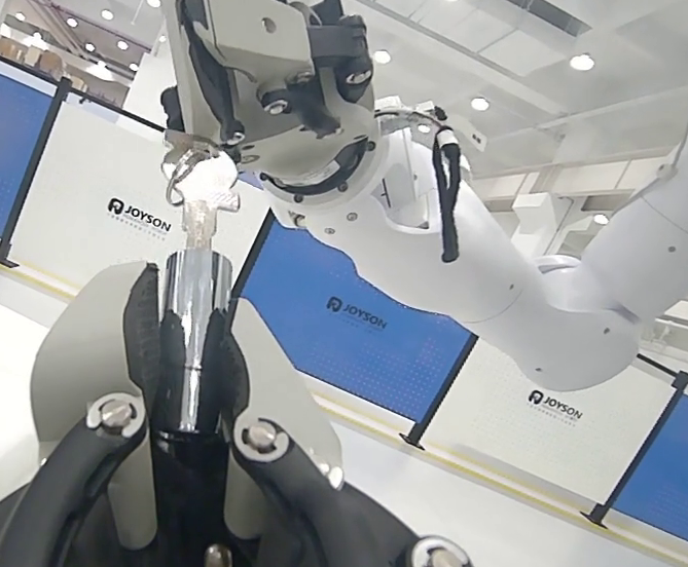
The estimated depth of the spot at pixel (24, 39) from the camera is 5.36m.
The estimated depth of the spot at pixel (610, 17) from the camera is 4.87m.
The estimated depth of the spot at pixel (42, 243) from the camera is 2.78m.
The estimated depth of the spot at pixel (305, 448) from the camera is 0.09m.
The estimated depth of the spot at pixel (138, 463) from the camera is 0.08m.
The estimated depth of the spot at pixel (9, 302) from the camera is 2.15m.
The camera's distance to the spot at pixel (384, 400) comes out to 3.47m.
